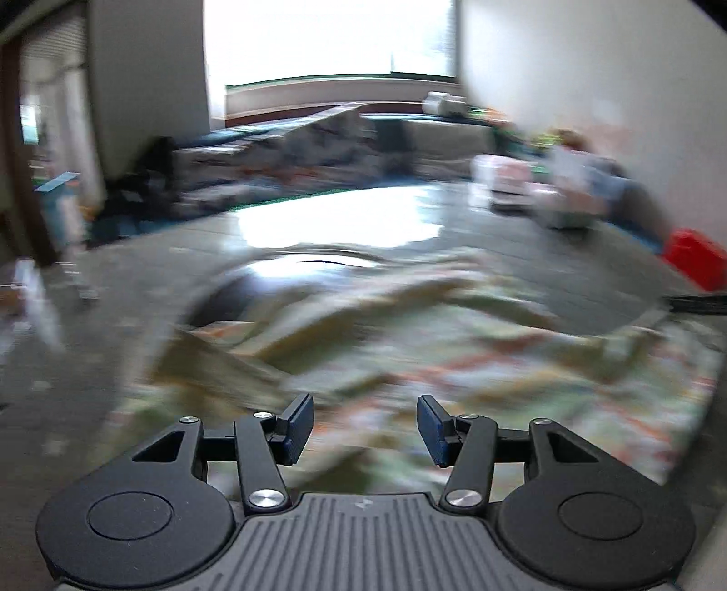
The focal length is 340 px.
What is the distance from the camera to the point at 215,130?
67.17 inches

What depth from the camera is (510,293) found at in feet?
1.027

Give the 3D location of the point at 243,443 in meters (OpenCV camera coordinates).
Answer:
(-0.033, 0.034, 0.084)

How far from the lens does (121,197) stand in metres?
1.114

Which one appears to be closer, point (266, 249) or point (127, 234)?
point (266, 249)

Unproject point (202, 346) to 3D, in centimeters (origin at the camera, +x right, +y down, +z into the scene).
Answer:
(-12.1, 2.0, 22.8)

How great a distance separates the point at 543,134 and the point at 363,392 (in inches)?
94.64

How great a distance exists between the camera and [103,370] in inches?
9.87

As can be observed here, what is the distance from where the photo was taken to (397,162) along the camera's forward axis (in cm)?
197.3

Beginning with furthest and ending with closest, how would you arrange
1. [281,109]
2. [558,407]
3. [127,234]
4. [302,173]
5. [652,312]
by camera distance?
[281,109]
[302,173]
[127,234]
[652,312]
[558,407]

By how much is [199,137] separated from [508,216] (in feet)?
6.365

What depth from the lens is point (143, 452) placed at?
0.071 m

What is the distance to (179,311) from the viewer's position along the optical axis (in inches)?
12.81

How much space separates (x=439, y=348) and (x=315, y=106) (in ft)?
7.841

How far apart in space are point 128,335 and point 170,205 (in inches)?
60.72

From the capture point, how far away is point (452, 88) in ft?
8.085

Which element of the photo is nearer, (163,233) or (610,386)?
(610,386)

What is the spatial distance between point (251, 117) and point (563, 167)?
212.6 cm

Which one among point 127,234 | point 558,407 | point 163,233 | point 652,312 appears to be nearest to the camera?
point 558,407

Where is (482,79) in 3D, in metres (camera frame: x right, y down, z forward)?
(0.982, -2.026, 2.211)

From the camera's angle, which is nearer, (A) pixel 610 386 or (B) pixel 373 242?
(A) pixel 610 386

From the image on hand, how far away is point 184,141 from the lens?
64.28 inches

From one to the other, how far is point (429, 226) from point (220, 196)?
143.1 centimetres
